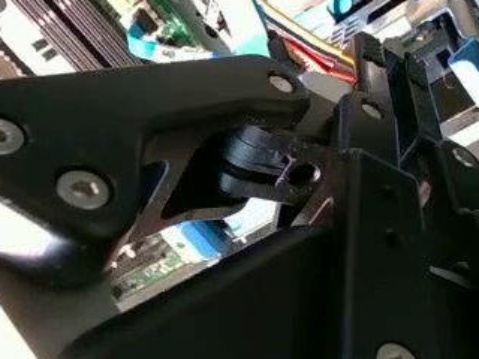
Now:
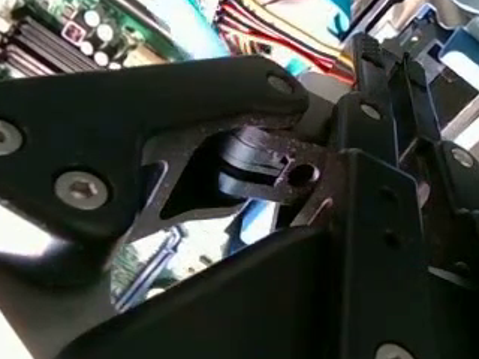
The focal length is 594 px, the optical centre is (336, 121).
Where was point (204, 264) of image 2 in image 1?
hidden
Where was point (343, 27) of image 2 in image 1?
[342, 9]
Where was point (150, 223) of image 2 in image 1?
on the gripper
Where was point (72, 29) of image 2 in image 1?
out of view
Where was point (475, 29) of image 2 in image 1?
out of view
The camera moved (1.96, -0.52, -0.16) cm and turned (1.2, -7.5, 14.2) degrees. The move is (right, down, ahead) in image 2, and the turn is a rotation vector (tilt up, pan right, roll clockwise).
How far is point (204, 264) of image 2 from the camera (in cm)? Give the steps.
In image 1: hidden, so can't triangulate
Depth by eye: about 39.0 cm
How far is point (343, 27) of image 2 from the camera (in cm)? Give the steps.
In image 1: (342, 9)
Lens distortion: small
Without the rotation = (342, 9) rotated by (-1.2, 7.5, -14.2) degrees = (393, 13)
Shift in x = 393 - 343 = 50 px
Pixels from centre = 393 - 336 = 57 px
Depth = (focal length * move right - pixels from centre * move ahead) / shift = (594 * 1.96 - 57 * (-0.16)) / 50 = (1164.24 - (-9.12)) / 50 = 1173.36 / 50 = 23.5 cm
